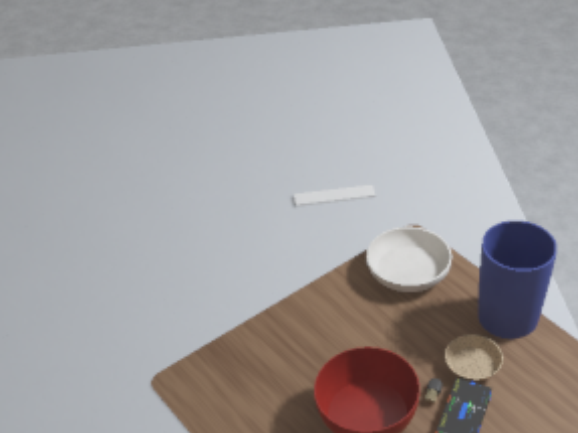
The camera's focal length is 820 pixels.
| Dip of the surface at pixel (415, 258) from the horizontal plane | 1° |
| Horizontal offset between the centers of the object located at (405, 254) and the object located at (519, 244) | 15.0 centimetres |
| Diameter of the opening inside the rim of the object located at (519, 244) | 8.3 centimetres |
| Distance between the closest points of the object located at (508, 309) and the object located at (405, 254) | 5.3 centimetres |
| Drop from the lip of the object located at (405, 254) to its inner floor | 2.4 centimetres |
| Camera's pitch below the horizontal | 40° |
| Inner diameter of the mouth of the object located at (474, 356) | 6.6 centimetres |
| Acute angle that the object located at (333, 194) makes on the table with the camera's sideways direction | 6° |
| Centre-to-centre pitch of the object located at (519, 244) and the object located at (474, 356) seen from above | 9.6 centimetres |
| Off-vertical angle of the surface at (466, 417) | 90° |
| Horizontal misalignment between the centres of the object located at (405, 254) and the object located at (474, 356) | 17.9 centimetres |
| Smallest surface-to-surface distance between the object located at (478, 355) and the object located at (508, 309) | 2.2 centimetres |
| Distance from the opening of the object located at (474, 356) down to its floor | 1.4 centimetres |
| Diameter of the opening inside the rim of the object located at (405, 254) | 10.7 centimetres |
